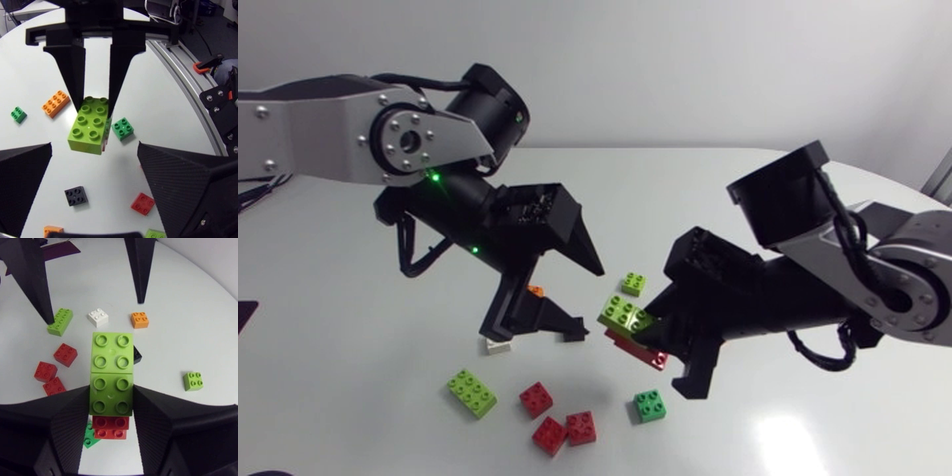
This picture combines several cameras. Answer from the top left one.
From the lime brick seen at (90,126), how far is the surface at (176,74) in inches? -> 11.2 in
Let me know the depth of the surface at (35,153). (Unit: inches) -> 3.1 in
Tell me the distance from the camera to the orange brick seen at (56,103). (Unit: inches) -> 12.3 in
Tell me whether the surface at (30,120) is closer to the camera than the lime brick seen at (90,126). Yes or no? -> no
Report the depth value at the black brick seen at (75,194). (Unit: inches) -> 9.0 in
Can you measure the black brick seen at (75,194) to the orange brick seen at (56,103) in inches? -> 7.8 in
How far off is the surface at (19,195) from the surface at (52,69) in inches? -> 16.1 in
